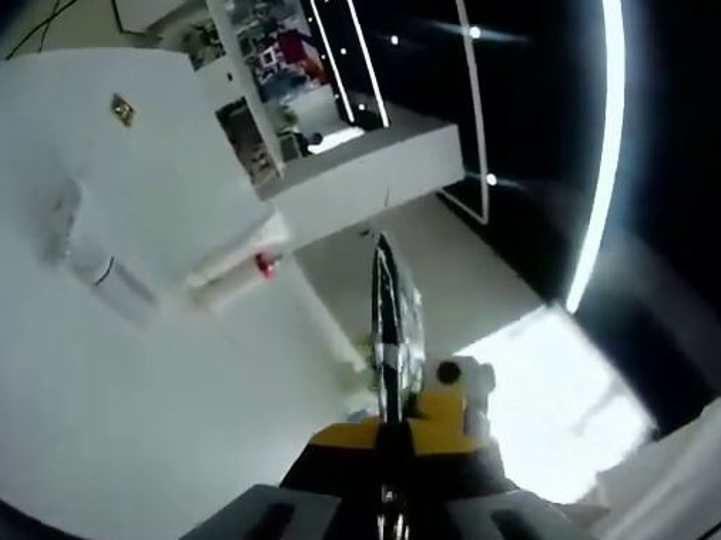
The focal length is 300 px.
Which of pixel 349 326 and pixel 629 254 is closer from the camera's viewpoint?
pixel 629 254

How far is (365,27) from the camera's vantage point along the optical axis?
3531mm

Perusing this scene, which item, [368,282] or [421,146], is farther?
[368,282]

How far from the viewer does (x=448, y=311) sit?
2828 mm

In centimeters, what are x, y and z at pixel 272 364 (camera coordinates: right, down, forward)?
(-19.1, 19.7, 60.5)

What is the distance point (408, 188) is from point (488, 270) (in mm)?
1209

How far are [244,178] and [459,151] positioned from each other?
249.3 centimetres

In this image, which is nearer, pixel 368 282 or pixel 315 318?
pixel 315 318

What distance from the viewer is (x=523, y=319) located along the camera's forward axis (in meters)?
2.52

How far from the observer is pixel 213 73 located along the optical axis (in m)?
1.64

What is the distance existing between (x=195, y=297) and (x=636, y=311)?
9.298 ft

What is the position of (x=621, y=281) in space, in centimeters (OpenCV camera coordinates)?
(211.5, 6.8, 177.9)

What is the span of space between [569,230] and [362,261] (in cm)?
227.3

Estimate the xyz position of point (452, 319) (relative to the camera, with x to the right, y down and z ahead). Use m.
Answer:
(0.870, 0.476, 2.753)

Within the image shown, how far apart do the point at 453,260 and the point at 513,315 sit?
37.33 inches

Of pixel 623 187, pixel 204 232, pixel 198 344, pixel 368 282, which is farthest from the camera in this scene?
pixel 368 282

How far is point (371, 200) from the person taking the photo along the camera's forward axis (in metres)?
2.98

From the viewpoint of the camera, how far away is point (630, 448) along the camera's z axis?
53.17 inches

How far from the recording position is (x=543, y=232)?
2567mm

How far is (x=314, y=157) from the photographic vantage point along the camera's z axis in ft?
9.91

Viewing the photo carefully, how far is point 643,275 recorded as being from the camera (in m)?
1.55

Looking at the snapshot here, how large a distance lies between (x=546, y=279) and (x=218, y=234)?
307.3 centimetres

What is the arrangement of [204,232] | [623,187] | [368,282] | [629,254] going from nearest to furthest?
[204,232] → [623,187] → [629,254] → [368,282]
